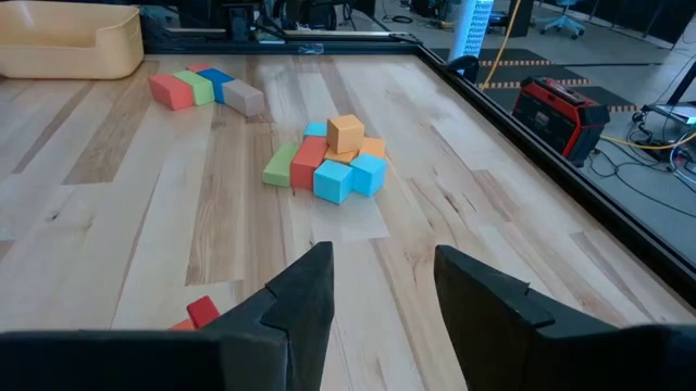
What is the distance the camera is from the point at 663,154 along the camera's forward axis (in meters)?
2.40

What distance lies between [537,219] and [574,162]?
6.530 feet

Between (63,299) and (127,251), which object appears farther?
(127,251)

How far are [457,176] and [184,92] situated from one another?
38.0 cm

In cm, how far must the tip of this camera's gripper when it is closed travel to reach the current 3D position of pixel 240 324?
5.8

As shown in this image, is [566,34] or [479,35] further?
[566,34]

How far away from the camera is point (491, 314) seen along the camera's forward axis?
7.1 cm

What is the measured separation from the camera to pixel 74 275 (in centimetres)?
26.8

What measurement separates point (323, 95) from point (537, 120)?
1.89 meters

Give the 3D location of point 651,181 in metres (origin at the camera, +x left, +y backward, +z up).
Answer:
(-1.818, -2.131, 0.099)

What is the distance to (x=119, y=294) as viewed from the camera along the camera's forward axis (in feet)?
0.85

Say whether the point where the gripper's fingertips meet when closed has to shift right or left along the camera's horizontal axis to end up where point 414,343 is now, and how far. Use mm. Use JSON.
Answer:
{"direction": "right", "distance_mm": 32}

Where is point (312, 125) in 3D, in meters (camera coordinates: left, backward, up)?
(0.049, -0.420, 0.086)

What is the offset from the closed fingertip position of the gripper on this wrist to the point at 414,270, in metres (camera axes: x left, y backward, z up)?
(-0.041, -0.189, -0.043)

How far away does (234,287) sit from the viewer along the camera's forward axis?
27.2 cm

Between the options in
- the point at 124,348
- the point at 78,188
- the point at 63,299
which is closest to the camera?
the point at 124,348

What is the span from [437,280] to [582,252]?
300 mm

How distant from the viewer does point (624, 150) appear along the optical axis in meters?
2.41

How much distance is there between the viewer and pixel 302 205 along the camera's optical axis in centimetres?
35.2

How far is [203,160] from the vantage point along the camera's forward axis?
40.1cm

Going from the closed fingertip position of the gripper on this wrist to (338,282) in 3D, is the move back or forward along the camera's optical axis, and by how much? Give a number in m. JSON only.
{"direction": "forward", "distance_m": 0.174}

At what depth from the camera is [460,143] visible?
0.48m

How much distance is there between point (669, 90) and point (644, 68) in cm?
62.6

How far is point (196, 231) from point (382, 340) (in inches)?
7.35

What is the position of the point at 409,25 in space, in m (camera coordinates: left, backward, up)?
(-0.691, -4.368, 2.147)

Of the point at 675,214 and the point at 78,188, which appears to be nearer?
the point at 78,188

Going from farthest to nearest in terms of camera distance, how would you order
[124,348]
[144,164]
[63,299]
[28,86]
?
[28,86], [144,164], [63,299], [124,348]
